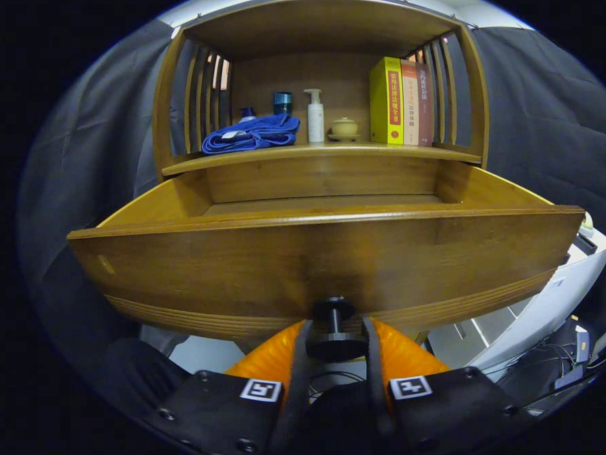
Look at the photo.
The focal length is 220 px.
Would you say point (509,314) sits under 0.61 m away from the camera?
Yes
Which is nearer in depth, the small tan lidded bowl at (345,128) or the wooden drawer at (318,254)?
The wooden drawer is nearer the lens.
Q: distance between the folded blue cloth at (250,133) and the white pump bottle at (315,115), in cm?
Somewhere around 25.7 cm.
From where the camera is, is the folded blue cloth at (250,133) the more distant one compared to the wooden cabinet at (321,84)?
No
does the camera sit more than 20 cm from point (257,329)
No
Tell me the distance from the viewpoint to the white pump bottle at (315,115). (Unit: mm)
542 mm.
